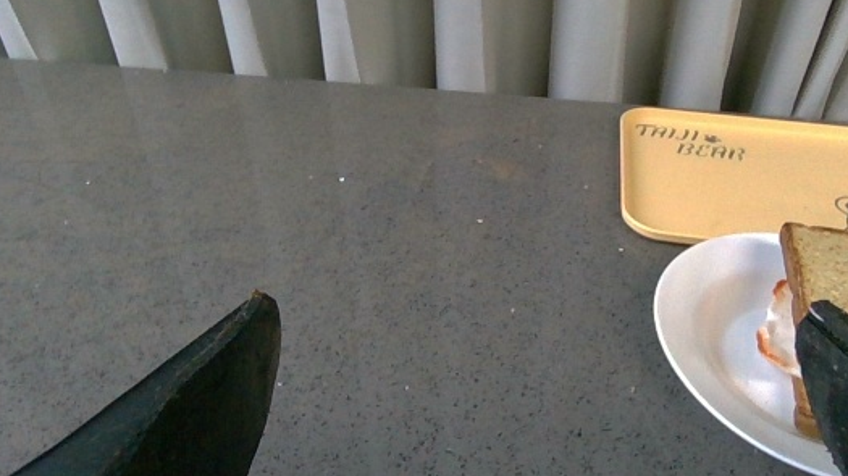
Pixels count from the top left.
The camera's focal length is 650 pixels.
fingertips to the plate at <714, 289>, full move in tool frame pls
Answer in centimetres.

Right: 15.3 centimeters; down: 21.2 centimeters; forward: 26.3 centimeters

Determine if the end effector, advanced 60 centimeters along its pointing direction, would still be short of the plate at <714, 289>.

No

